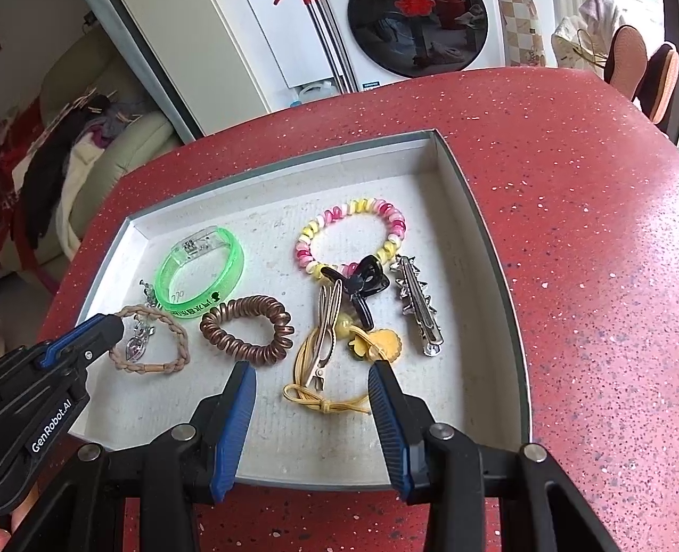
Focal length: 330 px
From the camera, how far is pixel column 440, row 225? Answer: 20.2 cm
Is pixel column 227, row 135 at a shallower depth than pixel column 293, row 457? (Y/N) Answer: N
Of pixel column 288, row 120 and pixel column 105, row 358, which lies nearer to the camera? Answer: Pixel column 105, row 358
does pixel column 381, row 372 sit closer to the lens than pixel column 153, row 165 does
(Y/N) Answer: Y
